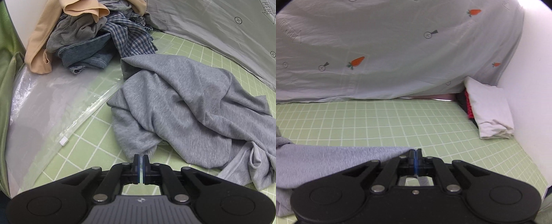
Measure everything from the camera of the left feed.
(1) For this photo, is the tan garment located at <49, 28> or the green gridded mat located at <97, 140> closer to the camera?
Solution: The green gridded mat
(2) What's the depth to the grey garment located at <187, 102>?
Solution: 0.217 metres
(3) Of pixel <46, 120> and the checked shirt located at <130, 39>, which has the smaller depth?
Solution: Pixel <46, 120>
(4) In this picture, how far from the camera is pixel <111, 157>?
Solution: 0.211 metres
